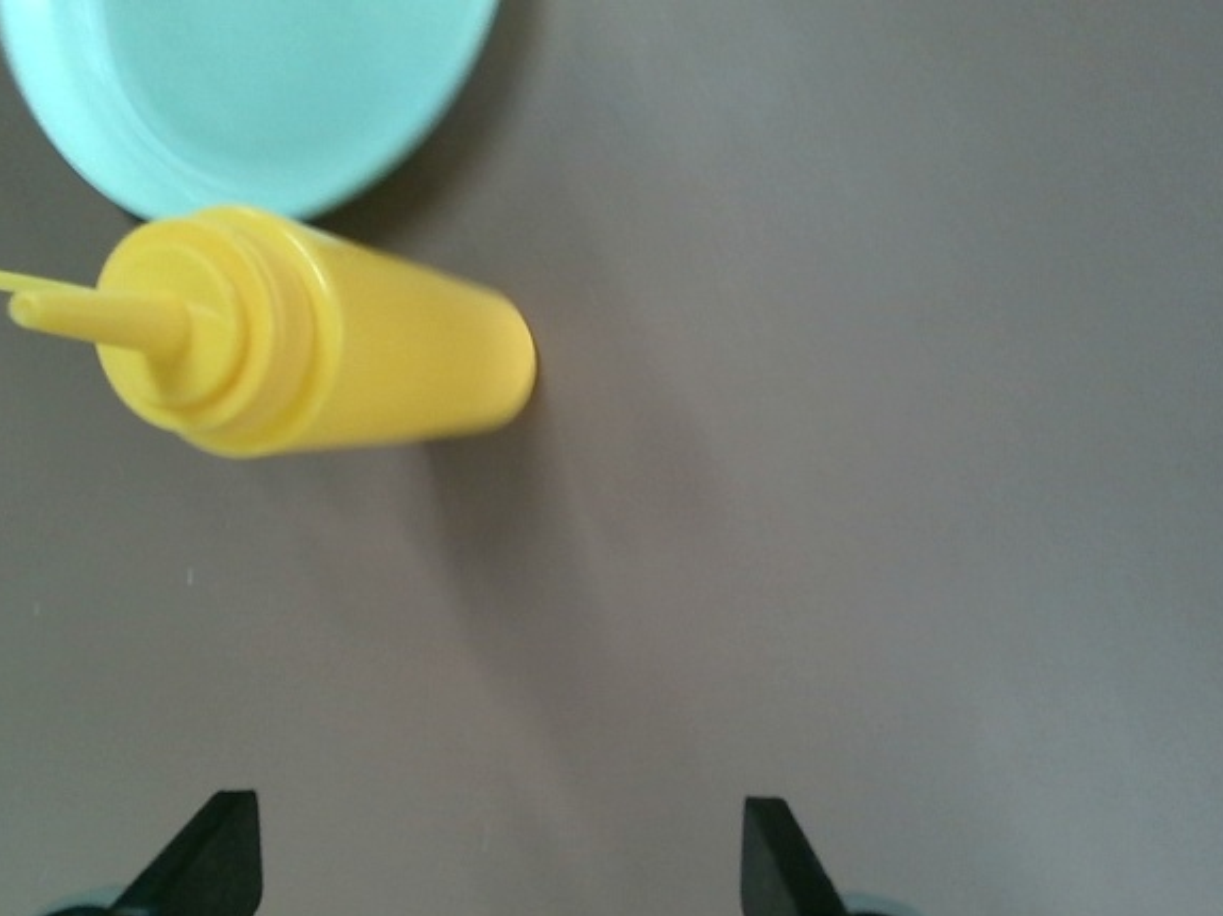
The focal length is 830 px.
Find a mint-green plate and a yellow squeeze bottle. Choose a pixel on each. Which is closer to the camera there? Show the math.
Mint-green plate: at (182, 105), depth ≈ 30.4 cm
Yellow squeeze bottle: at (256, 335), depth ≈ 14.3 cm
Compare the depths: 14.3 < 30.4
Closer: yellow squeeze bottle
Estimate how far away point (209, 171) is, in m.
0.296
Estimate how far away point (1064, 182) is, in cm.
23.5
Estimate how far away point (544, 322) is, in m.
0.281
